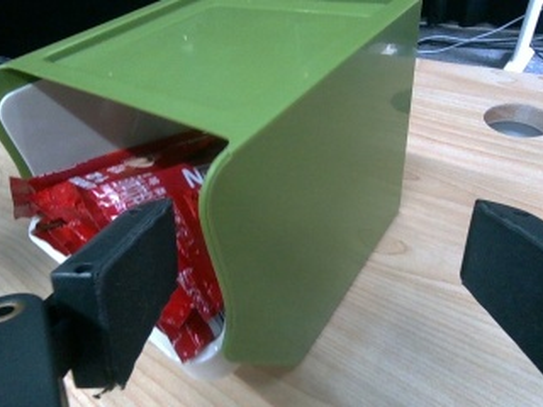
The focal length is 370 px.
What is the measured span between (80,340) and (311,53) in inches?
4.38

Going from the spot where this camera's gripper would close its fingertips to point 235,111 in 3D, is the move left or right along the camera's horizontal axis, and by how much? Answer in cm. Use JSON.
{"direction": "left", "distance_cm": 2.2}

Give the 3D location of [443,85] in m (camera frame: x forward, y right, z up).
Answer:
(0.343, 0.164, 0.112)

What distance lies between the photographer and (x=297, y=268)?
0.136m

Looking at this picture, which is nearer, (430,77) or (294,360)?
(294,360)

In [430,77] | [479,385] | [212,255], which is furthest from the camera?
[430,77]

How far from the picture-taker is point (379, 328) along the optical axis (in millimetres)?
183

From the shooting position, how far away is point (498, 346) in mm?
167

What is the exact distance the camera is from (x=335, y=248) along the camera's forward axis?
16.2 cm

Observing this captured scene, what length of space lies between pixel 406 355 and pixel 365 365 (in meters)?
0.020

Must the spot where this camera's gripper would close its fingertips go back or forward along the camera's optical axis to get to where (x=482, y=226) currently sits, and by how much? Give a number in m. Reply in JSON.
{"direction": "back", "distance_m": 0.026}

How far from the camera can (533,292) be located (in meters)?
0.071

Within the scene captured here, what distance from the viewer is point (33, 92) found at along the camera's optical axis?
0.541ft

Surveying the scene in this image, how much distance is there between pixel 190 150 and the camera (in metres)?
0.194

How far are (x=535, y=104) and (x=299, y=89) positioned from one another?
0.963 feet

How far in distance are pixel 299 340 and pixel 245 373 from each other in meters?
0.037

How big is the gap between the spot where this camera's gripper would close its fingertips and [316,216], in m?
0.024

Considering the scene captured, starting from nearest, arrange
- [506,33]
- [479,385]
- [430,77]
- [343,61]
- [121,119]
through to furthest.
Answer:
[343,61], [479,385], [121,119], [430,77], [506,33]

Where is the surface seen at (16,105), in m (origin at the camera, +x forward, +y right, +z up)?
(0.162, -0.111, 0.042)

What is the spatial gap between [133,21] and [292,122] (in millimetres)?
133

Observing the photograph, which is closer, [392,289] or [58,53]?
[58,53]

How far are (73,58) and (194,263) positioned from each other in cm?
10.6

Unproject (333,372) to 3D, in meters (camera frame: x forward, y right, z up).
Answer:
(0.171, 0.029, -0.079)

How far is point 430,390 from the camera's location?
0.519 feet

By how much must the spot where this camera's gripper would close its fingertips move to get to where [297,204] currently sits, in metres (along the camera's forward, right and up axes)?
(0.008, -0.004, 0.006)

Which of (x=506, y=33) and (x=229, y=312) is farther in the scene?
(x=506, y=33)

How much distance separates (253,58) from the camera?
135 mm
